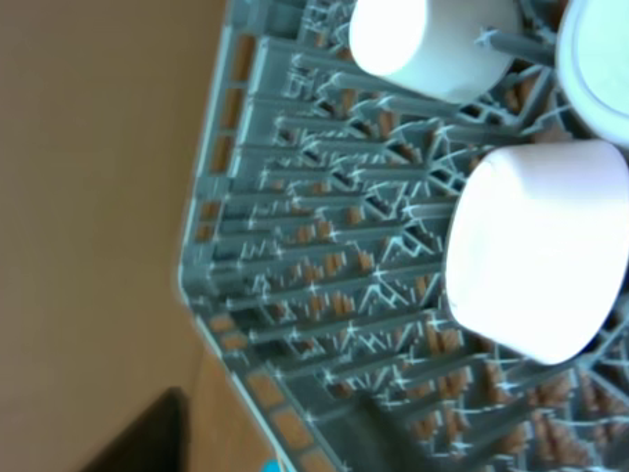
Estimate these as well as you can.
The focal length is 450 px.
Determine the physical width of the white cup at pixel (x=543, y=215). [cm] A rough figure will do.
8 cm.

